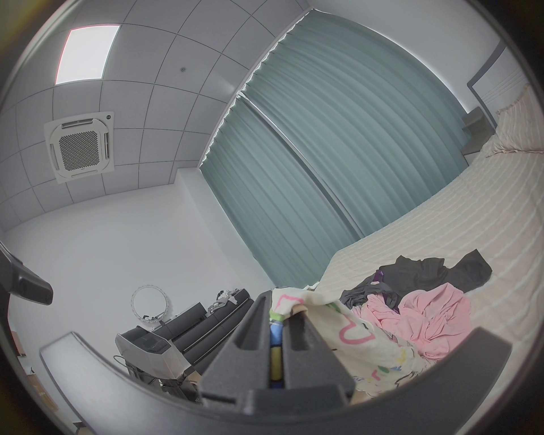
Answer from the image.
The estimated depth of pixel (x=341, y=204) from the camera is 1.4 m.
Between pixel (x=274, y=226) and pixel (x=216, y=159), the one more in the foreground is pixel (x=274, y=226).
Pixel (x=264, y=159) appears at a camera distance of 1.8 m.
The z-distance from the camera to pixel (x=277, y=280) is 2.3 m.
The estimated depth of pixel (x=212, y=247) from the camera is 2.2 m.
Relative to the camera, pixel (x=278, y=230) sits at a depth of 2.0 m.
